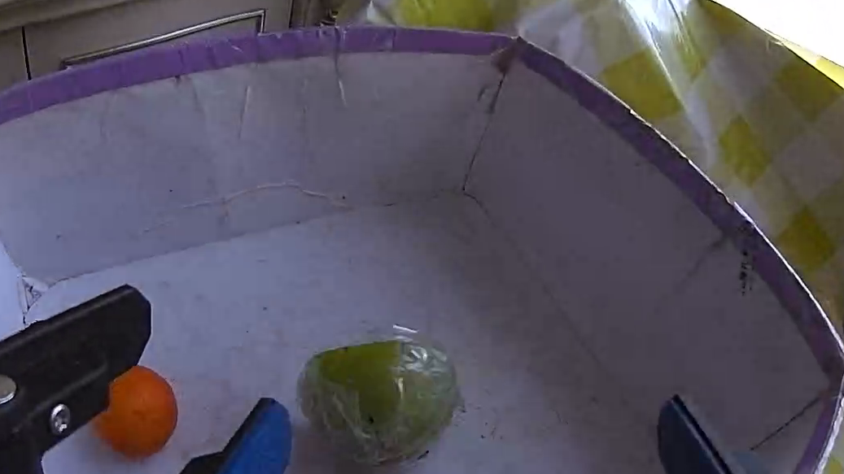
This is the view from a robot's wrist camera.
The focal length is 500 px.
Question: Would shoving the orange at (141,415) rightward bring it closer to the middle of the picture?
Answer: yes

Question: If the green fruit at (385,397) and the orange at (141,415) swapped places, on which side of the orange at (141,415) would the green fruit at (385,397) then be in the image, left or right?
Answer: left

